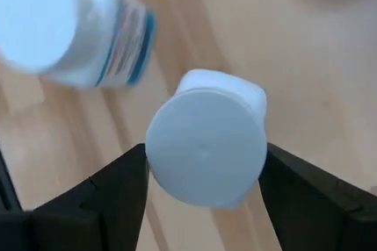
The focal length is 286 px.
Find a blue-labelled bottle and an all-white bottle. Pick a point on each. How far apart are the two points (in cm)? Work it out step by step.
Blue-labelled bottle: pixel (60, 26), depth ≈ 10.1 cm
All-white bottle: pixel (206, 149), depth ≈ 8.9 cm
Gap in the image plane ≈ 6.6 cm
Depth gap = 10.1 - 8.9 = 1.2 cm
Total distance = √(gap in the image plane² + depth gap²) = √(6.6² + 1.2²) = 6.7 cm
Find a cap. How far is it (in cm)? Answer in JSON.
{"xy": [155, 166], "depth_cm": 9.3}
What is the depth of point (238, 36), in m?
0.166
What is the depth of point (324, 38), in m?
0.156
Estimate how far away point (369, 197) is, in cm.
6.5
